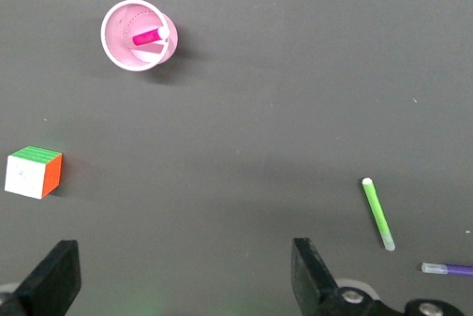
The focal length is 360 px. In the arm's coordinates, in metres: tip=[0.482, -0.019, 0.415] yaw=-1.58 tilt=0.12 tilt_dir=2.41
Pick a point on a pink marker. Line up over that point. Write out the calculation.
Pink marker: pixel (149, 37)
Going straight down, the gripper lands at: (224, 118)
Error right in the picture ≈ -0.094 m
Error up in the picture ≈ 0.123 m
Picture right, in the arm's axes = (cos(yaw), sin(yaw)) = (cos(-1.58), sin(-1.58)) = (-0.009, -1.000)
Picture up, in the arm's axes = (-sin(yaw), cos(yaw)) = (1.000, -0.009)
Move = error right · picture right + error up · picture up = -0.094 · (-0.009, -1.000) + 0.123 · (1.000, -0.009) = (0.124, 0.093) m
Goal = tip + move = (0.482, -0.019) + (0.124, 0.093) = (0.606, 0.074) m
Length of the move = √(0.124² + 0.093²) = 0.155 m
Already lined up (within 0.02 m)? 0.155 ≥ 0.02, so no
